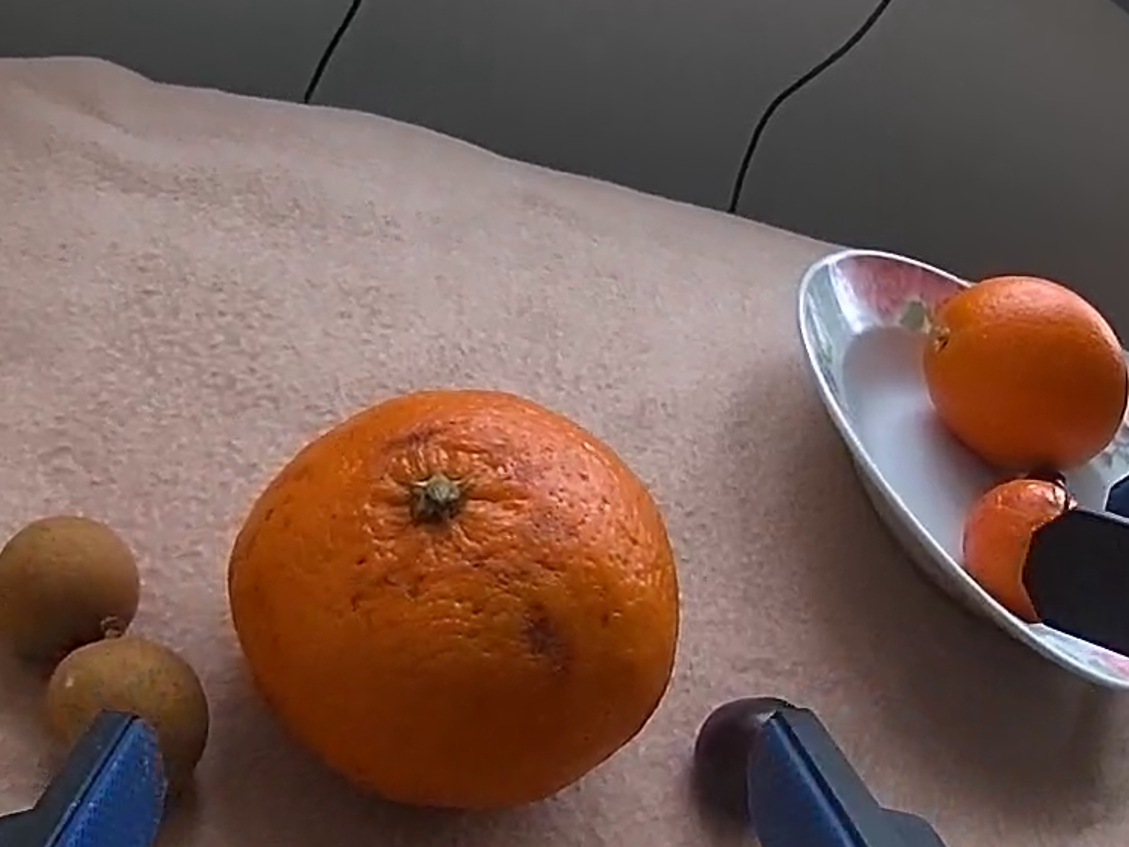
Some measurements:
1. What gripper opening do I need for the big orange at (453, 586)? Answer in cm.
Maybe 6.7 centimeters.
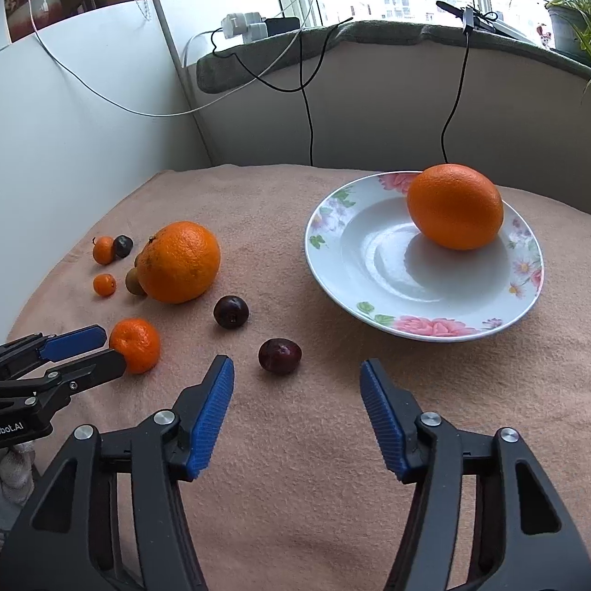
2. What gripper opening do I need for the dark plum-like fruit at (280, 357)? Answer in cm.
Maybe 2.4 centimeters.
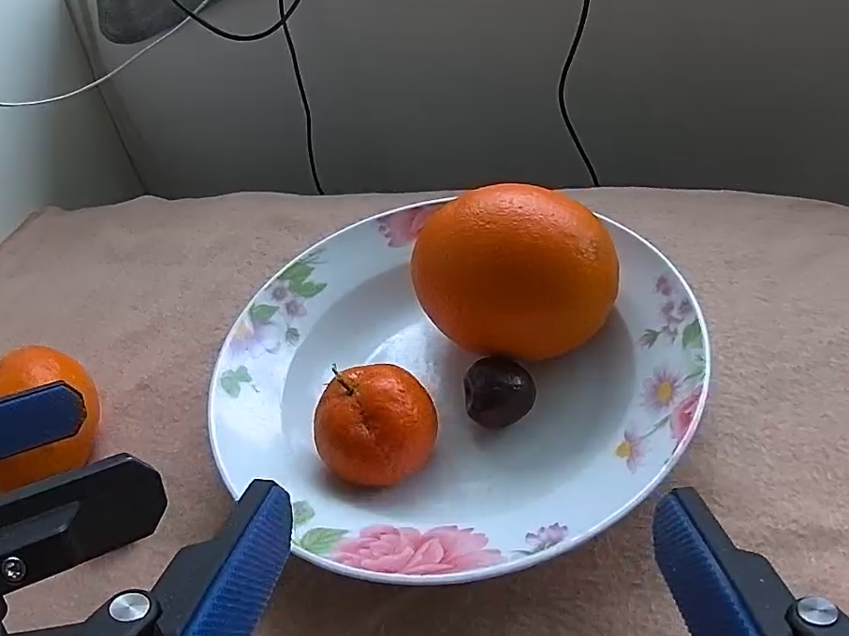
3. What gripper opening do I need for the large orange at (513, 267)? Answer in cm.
Maybe 7.1 centimeters.
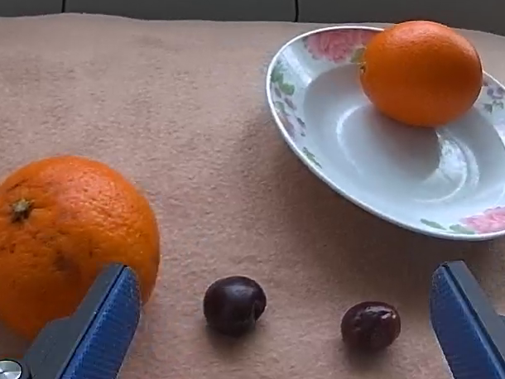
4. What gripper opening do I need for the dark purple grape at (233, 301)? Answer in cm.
Maybe 2.4 centimeters.
